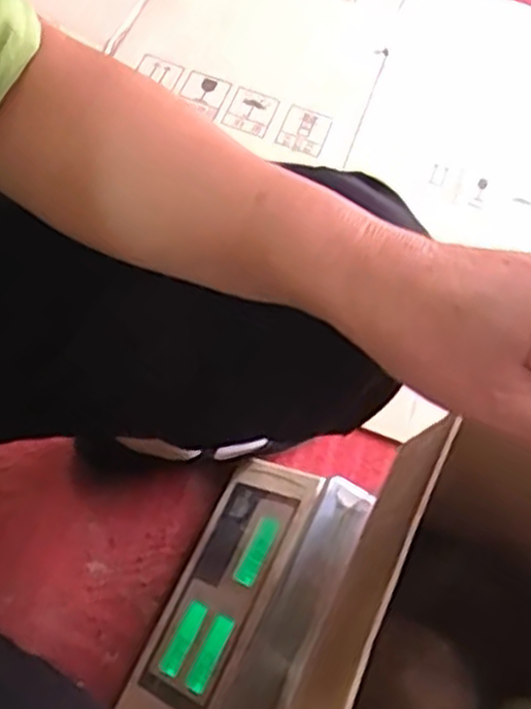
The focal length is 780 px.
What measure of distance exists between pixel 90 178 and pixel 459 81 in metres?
0.786

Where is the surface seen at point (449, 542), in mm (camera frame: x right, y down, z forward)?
(122, 124, 580)

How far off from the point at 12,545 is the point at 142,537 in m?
0.115

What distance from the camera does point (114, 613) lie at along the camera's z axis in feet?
2.254

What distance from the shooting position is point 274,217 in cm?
29.5

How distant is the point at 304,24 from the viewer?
3.300 feet

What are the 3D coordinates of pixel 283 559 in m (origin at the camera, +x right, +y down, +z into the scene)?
(0.010, 0.157, 0.651)

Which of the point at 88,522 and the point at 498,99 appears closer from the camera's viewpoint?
the point at 88,522

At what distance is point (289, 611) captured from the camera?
61.1cm

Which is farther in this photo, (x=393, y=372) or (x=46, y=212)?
(x=46, y=212)

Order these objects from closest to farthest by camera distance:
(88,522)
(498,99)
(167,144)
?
(167,144) → (88,522) → (498,99)

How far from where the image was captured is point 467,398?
0.934 ft

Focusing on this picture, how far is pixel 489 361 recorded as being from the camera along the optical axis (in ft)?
0.907

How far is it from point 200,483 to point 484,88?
2.019 feet

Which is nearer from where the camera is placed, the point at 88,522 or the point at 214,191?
the point at 214,191

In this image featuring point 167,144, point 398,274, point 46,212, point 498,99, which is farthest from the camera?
point 498,99

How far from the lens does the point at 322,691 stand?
1.152ft

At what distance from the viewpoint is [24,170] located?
0.334 meters

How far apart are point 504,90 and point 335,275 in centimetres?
80.1

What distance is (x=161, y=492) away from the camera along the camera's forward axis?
73.1cm

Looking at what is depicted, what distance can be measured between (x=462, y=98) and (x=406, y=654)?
72.1 cm

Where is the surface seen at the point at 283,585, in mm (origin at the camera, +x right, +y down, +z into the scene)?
(9, 171, 630)

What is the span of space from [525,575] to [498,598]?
0.084 feet
